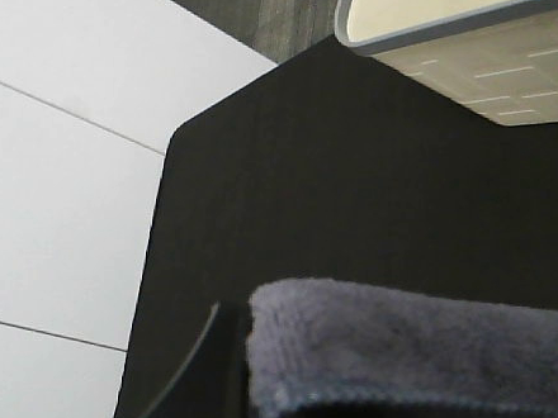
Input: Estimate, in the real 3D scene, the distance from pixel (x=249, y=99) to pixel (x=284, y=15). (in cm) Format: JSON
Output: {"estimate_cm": 143.5}
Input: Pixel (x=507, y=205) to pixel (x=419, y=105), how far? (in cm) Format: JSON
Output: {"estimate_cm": 18.3}
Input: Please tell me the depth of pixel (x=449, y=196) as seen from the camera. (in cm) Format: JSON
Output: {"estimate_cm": 65.7}
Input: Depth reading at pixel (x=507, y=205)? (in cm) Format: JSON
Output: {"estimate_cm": 60.2}
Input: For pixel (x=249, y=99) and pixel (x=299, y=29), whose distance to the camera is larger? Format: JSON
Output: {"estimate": "pixel (x=299, y=29)"}
